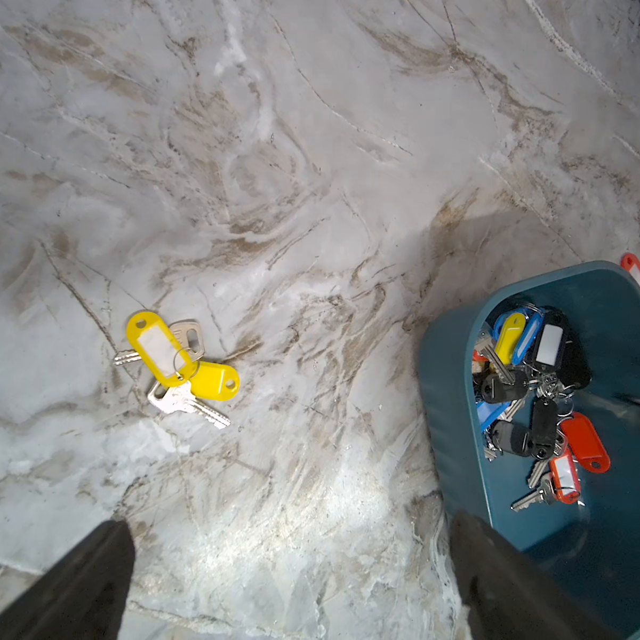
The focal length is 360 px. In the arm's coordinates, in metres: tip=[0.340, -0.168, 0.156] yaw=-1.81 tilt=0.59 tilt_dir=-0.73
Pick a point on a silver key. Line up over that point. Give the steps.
Silver key: pixel (178, 398)
Where the gripper would land: (225, 426)
Gap right in the image ≈ -0.029 m
Gap up in the image ≈ 0.018 m
Image right, in the arm's axes = (cos(yaw), sin(yaw)) = (cos(-1.81), sin(-1.81)) = (-0.237, -0.972)
Image up, in the arm's axes = (-sin(yaw), cos(yaw)) = (0.972, -0.237)
Move = gap right × image right + gap up × image up = -0.029 × (-0.237, -0.972) + 0.018 × (0.972, -0.237) = (0.024, 0.024) m
Goal = tip + move = (0.340, -0.168) + (0.024, 0.024) = (0.364, -0.144) m
Distance to move = √(0.024² + 0.024²) = 0.034 m
Lined up to begin with (within 0.02 m)? 0.034 ≥ 0.02, so no
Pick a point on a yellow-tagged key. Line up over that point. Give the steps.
Yellow-tagged key: pixel (168, 361)
Where the gripper would land: (225, 426)
Gap right in the image ≈ -0.035 m
Gap up in the image ≈ 0.040 m
Image right, in the arm's axes = (cos(yaw), sin(yaw)) = (cos(-1.81), sin(-1.81)) = (-0.237, -0.972)
Image up, in the arm's axes = (-sin(yaw), cos(yaw)) = (0.972, -0.237)
Move = gap right × image right + gap up × image up = -0.035 × (-0.237, -0.972) + 0.040 × (0.972, -0.237) = (0.047, 0.025) m
Goal = tip + move = (0.340, -0.168) + (0.047, 0.025) = (0.387, -0.143) m
Distance to move = √(0.047² + 0.025²) = 0.053 m
Lined up to begin with (within 0.02 m)? 0.053 ≥ 0.02, so no
